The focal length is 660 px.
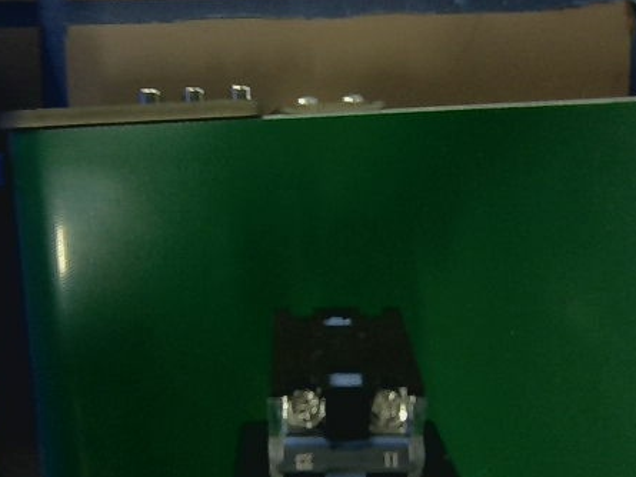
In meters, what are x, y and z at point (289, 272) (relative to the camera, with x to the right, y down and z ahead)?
(-0.009, 0.011, 0.211)

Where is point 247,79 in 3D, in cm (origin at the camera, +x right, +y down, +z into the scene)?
(-2.9, -6.5, 26.9)

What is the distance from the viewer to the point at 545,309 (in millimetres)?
222

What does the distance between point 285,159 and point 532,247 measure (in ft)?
0.279

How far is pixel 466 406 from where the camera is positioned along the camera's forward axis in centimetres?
22.4

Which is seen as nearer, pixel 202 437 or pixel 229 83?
pixel 202 437

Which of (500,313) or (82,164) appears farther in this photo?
(500,313)

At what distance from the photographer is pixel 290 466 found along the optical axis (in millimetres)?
129

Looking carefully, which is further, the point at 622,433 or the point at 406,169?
the point at 622,433

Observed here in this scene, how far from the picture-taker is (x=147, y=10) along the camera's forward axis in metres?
0.261

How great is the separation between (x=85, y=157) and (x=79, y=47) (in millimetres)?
83

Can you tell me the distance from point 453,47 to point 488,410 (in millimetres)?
146

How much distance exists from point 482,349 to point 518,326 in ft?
0.046

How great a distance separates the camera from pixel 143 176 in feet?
0.660

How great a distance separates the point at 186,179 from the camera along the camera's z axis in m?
0.203

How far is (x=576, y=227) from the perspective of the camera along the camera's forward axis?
21.9cm

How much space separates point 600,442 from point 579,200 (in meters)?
0.083

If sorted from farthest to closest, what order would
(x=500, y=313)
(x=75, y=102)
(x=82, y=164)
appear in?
(x=75, y=102) > (x=500, y=313) > (x=82, y=164)

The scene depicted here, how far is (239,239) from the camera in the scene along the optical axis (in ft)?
0.680

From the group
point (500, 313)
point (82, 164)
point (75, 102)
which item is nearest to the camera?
point (82, 164)

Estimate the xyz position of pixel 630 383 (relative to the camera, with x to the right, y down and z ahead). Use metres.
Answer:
(0.105, 0.049, 0.229)

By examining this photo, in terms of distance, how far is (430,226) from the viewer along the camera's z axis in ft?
0.700

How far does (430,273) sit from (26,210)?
0.129 meters
